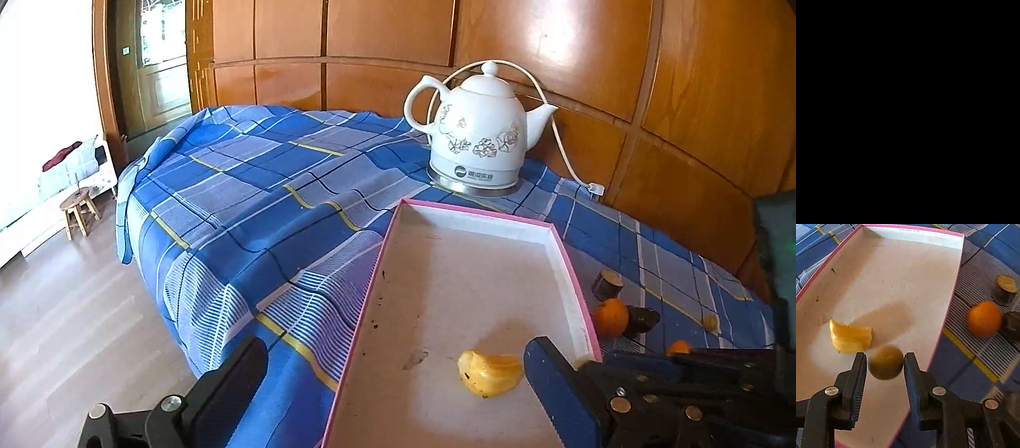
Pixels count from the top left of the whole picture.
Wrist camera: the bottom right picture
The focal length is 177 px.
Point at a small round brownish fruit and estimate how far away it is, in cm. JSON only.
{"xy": [886, 362], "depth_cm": 11.1}
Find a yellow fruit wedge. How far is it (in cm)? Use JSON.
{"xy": [850, 337], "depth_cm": 17.4}
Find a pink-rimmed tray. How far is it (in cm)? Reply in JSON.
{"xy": [917, 287], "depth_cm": 22.5}
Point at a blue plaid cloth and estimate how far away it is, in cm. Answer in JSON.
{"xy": [1018, 248], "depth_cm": 23.4}
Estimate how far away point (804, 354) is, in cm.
20.3
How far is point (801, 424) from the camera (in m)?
0.061
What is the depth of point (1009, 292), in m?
0.170
